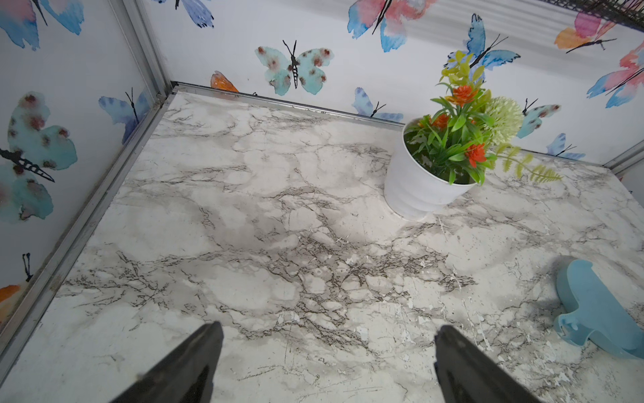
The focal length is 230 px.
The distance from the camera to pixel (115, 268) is 27.6 cm.
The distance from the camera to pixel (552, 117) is 52.8 cm.
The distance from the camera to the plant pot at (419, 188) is 31.6 cm.
